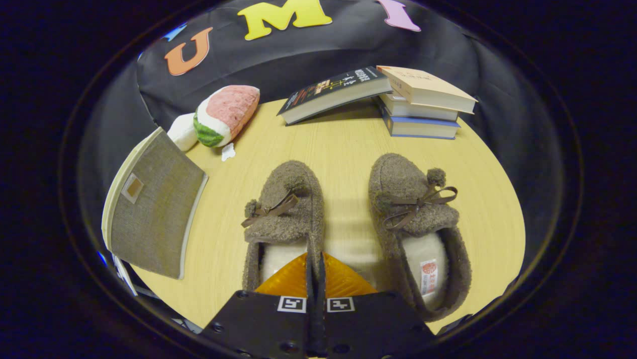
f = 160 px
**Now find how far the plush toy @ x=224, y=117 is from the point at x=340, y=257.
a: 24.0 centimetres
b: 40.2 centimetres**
b

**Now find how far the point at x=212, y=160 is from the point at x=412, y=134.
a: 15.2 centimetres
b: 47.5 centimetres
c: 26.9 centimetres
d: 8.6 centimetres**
b

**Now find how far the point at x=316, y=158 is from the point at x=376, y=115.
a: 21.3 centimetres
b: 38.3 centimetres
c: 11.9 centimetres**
a

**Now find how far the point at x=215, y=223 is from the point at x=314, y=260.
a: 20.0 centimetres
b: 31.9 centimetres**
a

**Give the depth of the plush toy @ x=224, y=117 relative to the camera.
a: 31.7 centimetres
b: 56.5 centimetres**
a

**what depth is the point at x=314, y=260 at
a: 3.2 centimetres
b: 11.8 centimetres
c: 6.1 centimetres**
b

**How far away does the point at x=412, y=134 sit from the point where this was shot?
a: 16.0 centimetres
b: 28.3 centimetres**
b

